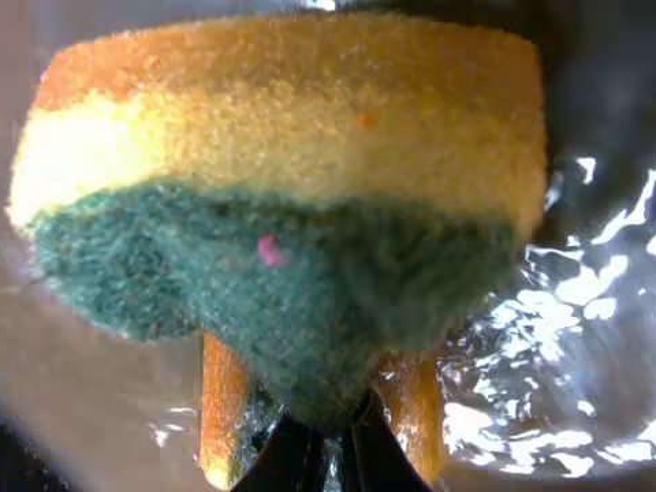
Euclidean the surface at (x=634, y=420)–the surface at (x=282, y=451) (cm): 6.8
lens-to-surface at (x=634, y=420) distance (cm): 8.4
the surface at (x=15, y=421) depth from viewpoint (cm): 12.1
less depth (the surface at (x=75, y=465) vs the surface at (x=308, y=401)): surface at (x=308, y=401)
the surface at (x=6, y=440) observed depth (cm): 12.3
